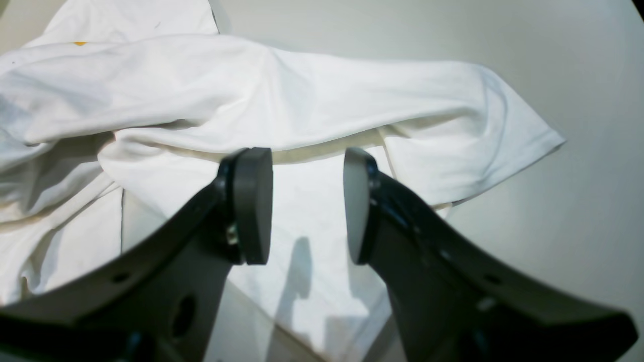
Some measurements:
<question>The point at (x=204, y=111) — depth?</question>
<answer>Looks like 26.4 centimeters.</answer>
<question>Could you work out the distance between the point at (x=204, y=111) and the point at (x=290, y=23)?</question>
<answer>They're about 13.1 centimeters apart.</answer>
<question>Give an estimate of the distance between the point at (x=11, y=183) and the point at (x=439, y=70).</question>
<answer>About 38.3 centimeters.</answer>
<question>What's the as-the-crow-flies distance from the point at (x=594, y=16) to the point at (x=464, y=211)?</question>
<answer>Somewhere around 24.3 centimeters.</answer>
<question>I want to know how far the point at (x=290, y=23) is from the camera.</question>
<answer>29.3 centimeters or so.</answer>
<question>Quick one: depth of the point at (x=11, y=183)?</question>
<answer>Somewhere near 23.1 centimeters.</answer>
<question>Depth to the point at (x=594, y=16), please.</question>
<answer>Looks like 26.5 centimeters.</answer>
